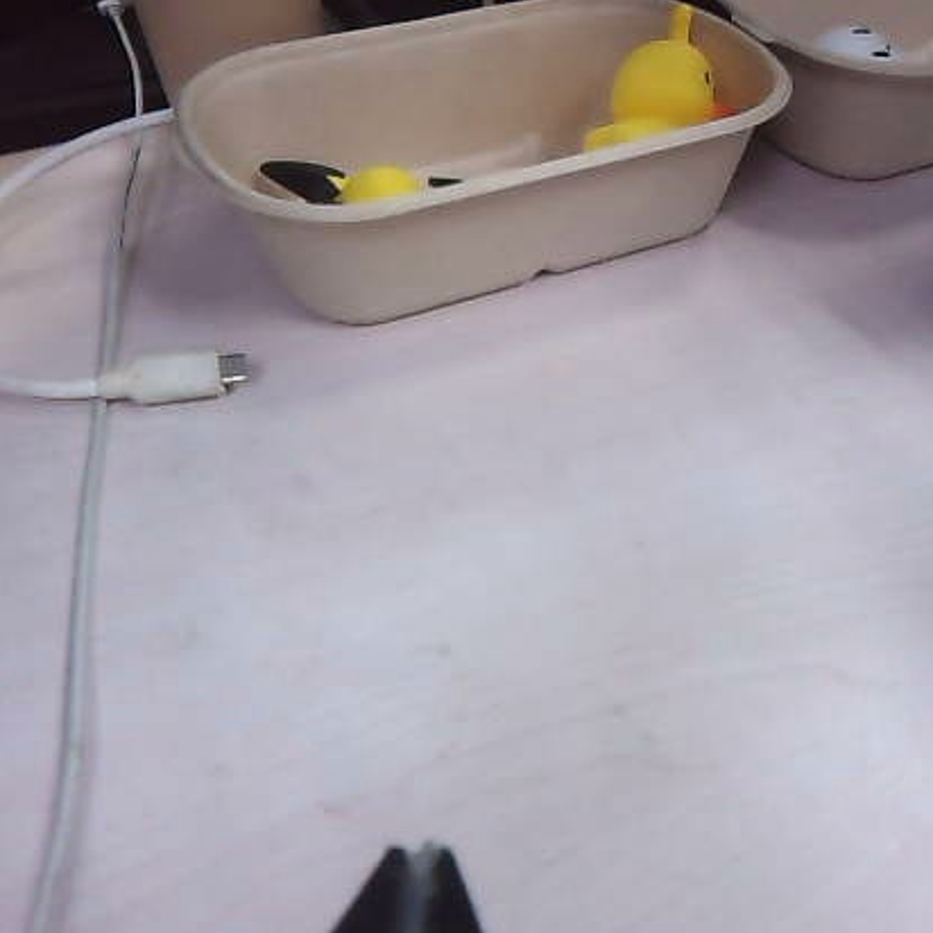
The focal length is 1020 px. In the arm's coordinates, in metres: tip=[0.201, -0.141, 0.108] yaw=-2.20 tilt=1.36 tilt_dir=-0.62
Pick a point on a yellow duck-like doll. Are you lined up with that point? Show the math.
Yellow duck-like doll: at (662, 84)
Where the gripper would land if lowered vertically: below the image
Offset right in the image ≈ 0.050 m
Offset up in the image ≈ 0.287 m
Image right, in the arm's axes = (cos(yaw), sin(yaw)) = (cos(-2.20), sin(-2.20)) = (-0.589, -0.808)
Image up, in the arm's axes = (-sin(yaw), cos(yaw)) = (0.808, -0.589)
Move = offset right × image right + offset up × image up = 0.050 × (-0.589, -0.808) + 0.287 × (0.808, -0.589) = (0.202, -0.209) m
Goal = tip + move = (0.201, -0.141) + (0.202, -0.209) = (0.403, -0.350) m
Distance to move = √(0.202² + (-0.209)²) = 0.291 m
Lined up (within 0.02 m)? 0.291 ≥ 0.02, so no
